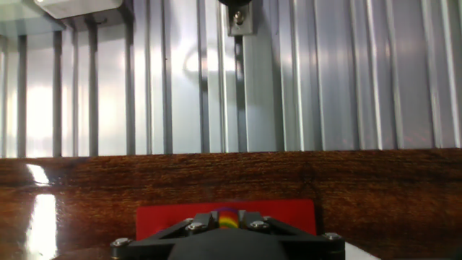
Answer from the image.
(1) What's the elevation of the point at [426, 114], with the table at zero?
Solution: 0 mm.
